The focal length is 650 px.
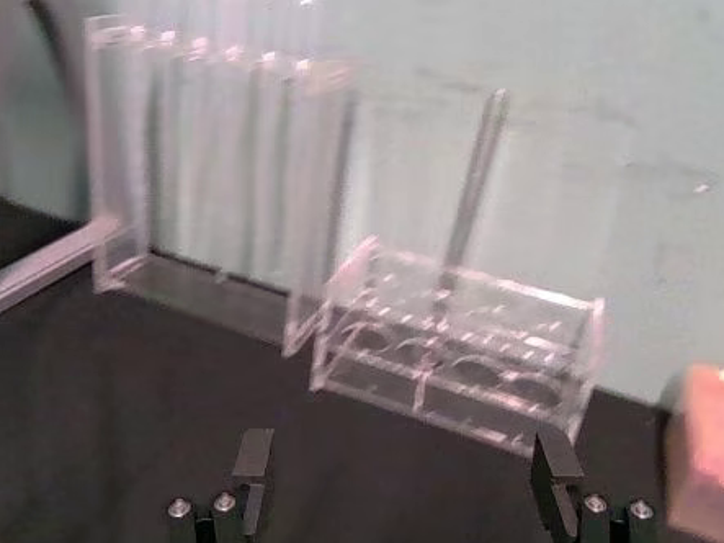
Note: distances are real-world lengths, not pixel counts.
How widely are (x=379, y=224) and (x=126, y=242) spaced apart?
0.186 m

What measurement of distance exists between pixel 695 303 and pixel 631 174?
0.301ft

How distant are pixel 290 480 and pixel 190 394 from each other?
8.5 cm

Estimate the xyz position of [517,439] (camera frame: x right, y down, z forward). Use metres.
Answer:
(0.091, 0.097, 0.377)

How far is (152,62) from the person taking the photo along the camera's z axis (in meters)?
0.429

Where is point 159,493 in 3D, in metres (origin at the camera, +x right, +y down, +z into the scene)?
(-0.098, 0.107, 0.316)

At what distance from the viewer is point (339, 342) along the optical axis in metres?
0.421

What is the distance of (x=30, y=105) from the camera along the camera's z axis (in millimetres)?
517

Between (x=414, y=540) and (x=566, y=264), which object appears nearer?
(x=414, y=540)

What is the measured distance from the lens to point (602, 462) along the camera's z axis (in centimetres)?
37.6

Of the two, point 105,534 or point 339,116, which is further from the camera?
point 339,116

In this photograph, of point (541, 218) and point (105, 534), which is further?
point (541, 218)

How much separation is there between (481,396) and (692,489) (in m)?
0.123

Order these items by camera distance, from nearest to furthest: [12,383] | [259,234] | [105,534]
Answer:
[105,534], [12,383], [259,234]

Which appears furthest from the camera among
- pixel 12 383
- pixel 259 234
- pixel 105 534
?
pixel 259 234

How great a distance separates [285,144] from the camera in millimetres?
437

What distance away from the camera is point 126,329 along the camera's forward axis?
16.68 inches

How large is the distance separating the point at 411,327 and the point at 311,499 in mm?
149

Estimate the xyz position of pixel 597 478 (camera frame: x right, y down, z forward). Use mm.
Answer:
(133, 117, 364)

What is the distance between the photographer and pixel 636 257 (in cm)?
39.2

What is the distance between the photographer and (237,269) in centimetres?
50.3

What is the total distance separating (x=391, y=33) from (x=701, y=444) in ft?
0.944

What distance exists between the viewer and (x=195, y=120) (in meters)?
0.453
